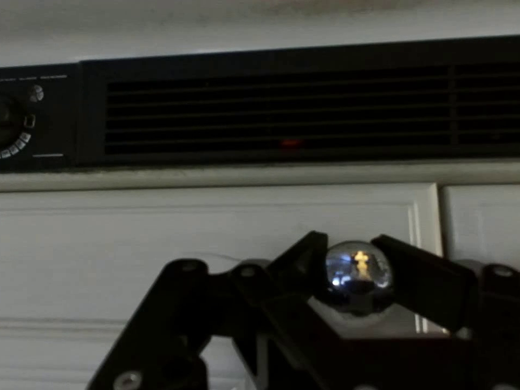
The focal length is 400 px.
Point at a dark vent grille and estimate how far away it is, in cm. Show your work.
Pixel: (458, 106)
Edge pixels: (359, 71), (362, 147)
Size in the image = √((362 - 359)² + (147 - 71)²) = 76 px
Physical size ≈ 3.3 cm
Distance = focal length · physical size / size in the image = 400 · 3.3 / 76 = 17.4 cm
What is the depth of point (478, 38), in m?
0.165
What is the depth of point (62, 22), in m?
0.184
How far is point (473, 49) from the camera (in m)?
0.165
